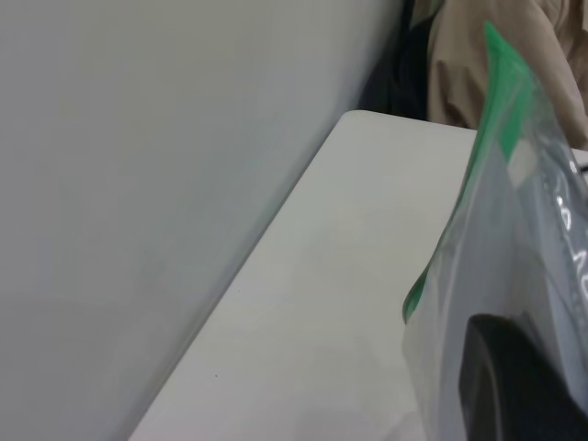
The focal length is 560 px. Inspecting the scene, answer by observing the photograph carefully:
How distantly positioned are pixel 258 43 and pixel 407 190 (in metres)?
0.21

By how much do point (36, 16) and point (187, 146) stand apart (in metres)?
0.15

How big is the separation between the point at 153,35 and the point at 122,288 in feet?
0.49

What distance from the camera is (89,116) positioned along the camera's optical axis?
0.923ft

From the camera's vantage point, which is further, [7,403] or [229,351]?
[229,351]

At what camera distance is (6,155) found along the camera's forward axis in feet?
0.79

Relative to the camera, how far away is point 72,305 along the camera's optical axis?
12.09 inches

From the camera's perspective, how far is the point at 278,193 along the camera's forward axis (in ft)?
1.82

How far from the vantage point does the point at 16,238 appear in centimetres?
25.8

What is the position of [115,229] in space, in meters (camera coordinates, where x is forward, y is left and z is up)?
(0.325, 0.106, -0.001)

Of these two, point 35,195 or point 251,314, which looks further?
point 251,314

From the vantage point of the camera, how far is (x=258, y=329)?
1.376 feet

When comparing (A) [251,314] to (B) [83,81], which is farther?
(A) [251,314]

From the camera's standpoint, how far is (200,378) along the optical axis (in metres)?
0.38

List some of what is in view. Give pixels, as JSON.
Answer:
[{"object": "green strip", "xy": [501, 83]}]

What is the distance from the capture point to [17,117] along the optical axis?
9.50 inches

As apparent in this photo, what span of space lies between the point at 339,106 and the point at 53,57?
0.45 m

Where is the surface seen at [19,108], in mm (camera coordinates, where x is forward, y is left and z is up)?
(241, 119, 50)
